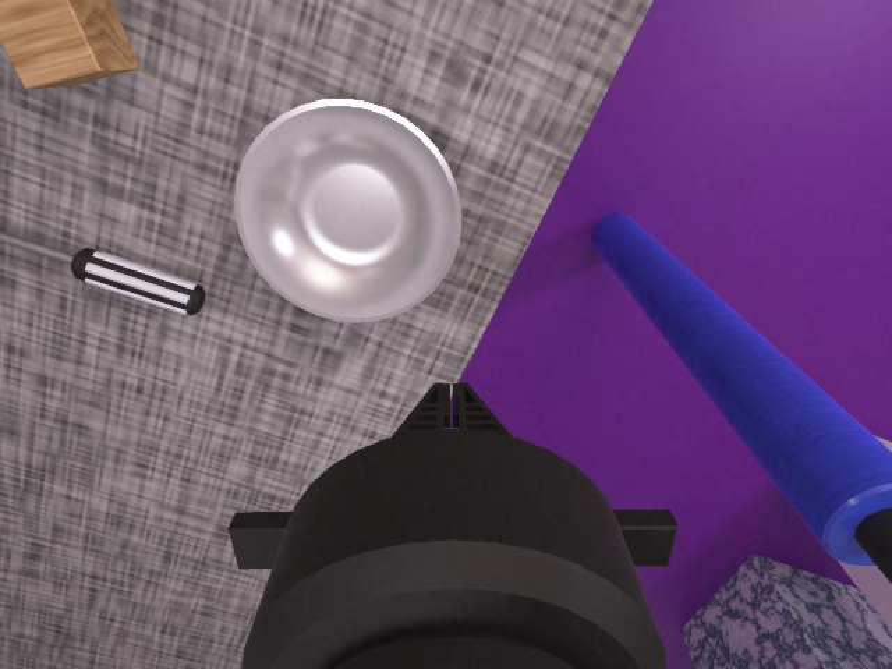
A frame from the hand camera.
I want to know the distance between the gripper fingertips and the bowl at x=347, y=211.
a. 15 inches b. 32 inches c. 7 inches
c.
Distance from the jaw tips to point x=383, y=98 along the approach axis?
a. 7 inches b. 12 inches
a.
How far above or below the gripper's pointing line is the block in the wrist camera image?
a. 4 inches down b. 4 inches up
b.
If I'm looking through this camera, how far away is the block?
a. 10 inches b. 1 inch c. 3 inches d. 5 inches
a.
